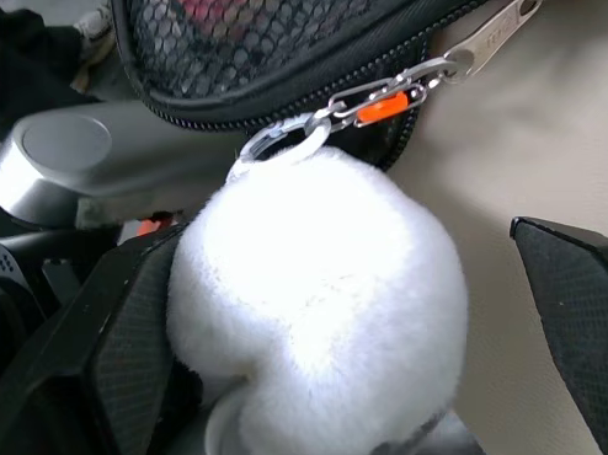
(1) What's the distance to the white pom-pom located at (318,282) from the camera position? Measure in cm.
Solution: Roughly 7.7 cm
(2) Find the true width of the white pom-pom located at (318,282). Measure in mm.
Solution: Roughly 45 mm
